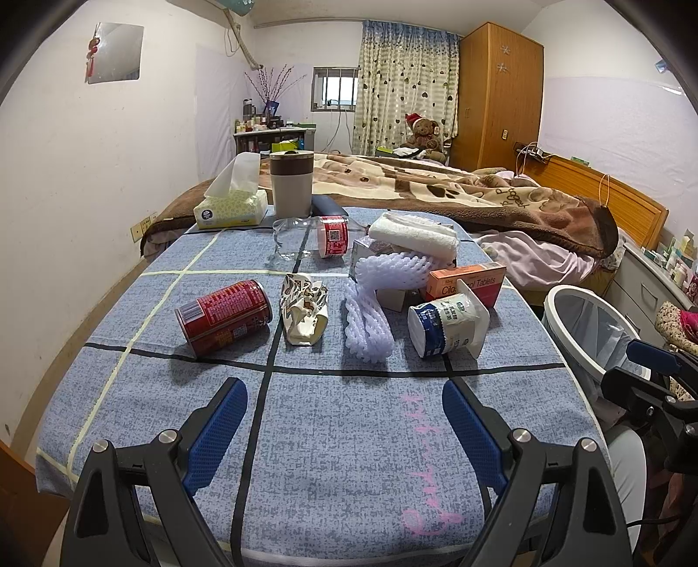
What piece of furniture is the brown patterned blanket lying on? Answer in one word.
Bed
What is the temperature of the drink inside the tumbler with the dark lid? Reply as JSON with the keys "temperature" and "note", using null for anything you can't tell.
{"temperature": null, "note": "The photo can't show the temperature, or whether there is a drink inside."}
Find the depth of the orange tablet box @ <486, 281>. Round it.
11 in
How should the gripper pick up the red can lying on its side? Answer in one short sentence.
Close the jaws gently across its round body so it neither rolls away nor gets crushed.
